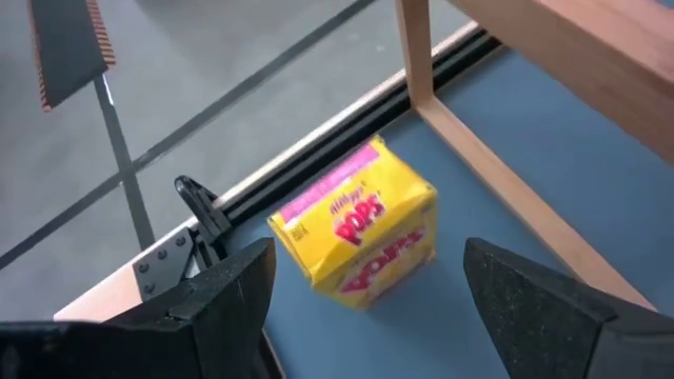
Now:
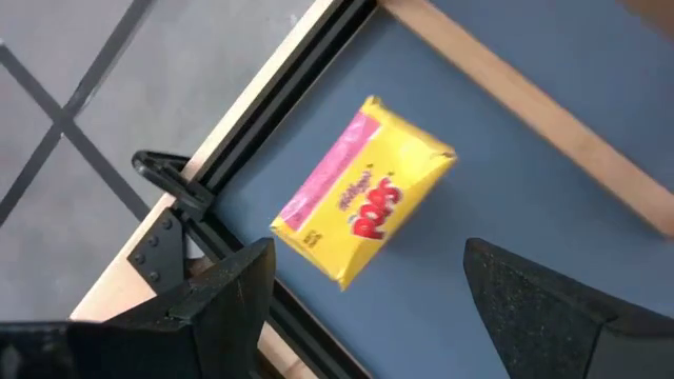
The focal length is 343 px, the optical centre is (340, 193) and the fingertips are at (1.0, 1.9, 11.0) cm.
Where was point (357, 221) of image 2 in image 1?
[341, 224]
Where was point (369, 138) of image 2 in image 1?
[367, 163]
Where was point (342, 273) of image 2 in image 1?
[317, 266]
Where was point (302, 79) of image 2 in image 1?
[335, 148]
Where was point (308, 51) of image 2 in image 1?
[345, 128]
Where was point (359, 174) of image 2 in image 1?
[353, 187]
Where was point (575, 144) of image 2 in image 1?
[569, 250]
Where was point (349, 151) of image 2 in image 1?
[349, 171]
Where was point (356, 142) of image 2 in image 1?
[357, 165]
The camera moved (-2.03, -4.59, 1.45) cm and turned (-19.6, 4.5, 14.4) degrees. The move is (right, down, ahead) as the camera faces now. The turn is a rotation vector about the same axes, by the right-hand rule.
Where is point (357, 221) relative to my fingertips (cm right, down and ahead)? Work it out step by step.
Same point in image 1: (341, 224)
Lens distortion: small
Corrected for the turn = (341, 224) rotated by (19.6, -4.5, -14.4) degrees = (306, 108)
Shift in y = 108 - 221 = -113 px
Pixels from centre = 108 - 193 = -85 px
Depth = (focal length · move down - pixels from centre · move ahead) / shift = (343 · (-4.59) - (-85) · 1.45) / (-113) = (-1574.37 - (-123.25)) / (-113) = -1451.12 / (-113) = 12.8 cm
Right of the camera = (x - centre x) · depth / focal length = (357 - 340) · 12.8 / 343 = 0.6 cm
Down from the camera = (y - centre y) · depth / focal length = (221 - 193) · 12.8 / 343 = 1.0 cm
From the fingertips = (right, down, depth) - fingertips = (0.6, 1.0, 12.8) - (1.0, 1.9, 11.0) = (-0.4, -0.9, 1.8) cm
Would closing now pinch that exact spot? no
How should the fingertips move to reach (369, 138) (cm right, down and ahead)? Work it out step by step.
Same point in image 1: (367, 163)
Lens distortion: small
Corrected for the turn = (367, 163) rotated by (19.6, -4.5, -14.4) degrees = (316, 34)
Shift in y = 34 - 138 = -104 px
Pixels from centre = 34 - 193 = -159 px
Depth = (focal length · move down - pixels from centre · move ahead) / shift = (343 · (-4.59) - (-159) · 1.45) / (-104) = (-1574.37 - (-230.55)) / (-104) = -1343.82 / (-104) = 12.9 cm
Right of the camera = (x - centre x) · depth / focal length = (369 - 340) · 12.9 / 343 = 1.1 cm
Down from the camera = (y - centre y) · depth / focal length = (138 - 193) · 12.9 / 343 = -2.1 cm
From the fingertips = (right, down, depth) - fingertips = (1.1, -2.1, 12.9) - (1.0, 1.9, 11.0) = (0.1, -4.0, 1.9) cm
Would closing now pinch that exact spot? no
